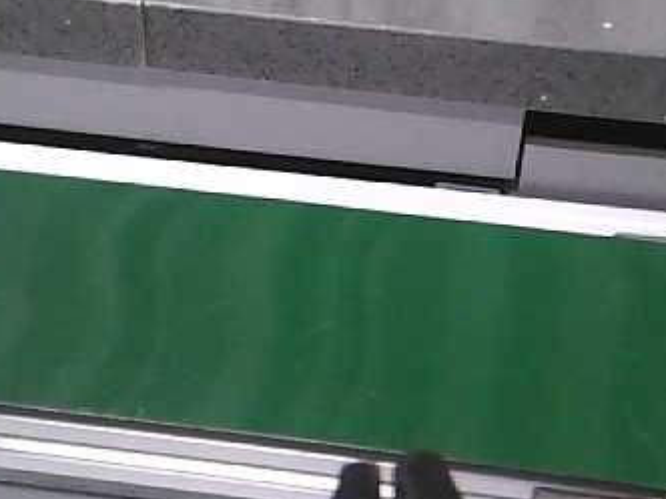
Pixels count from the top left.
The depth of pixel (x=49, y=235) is 14.9 inches.
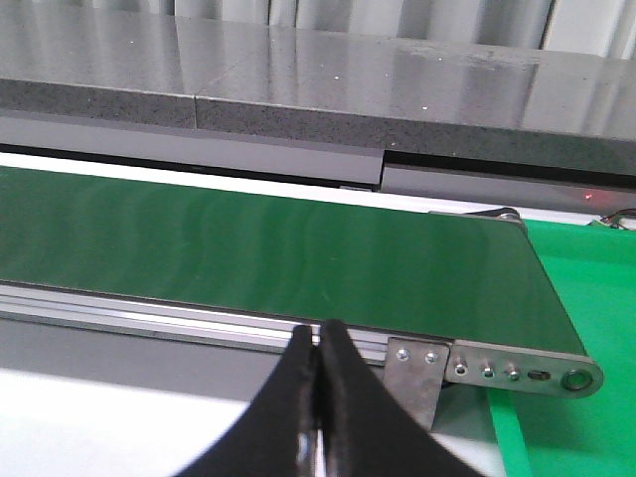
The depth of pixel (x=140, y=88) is 22.1 inches.
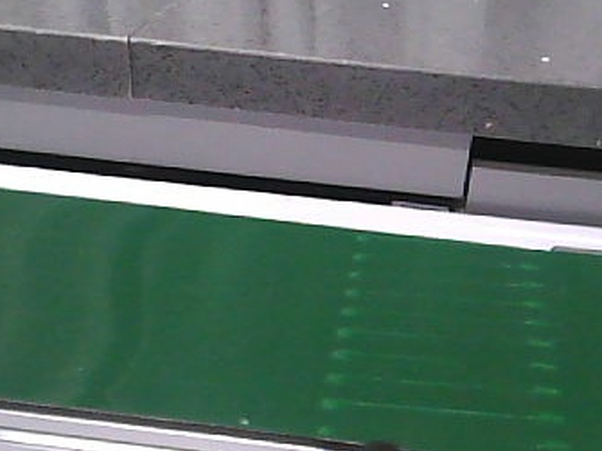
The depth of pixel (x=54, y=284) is 13.8 inches.
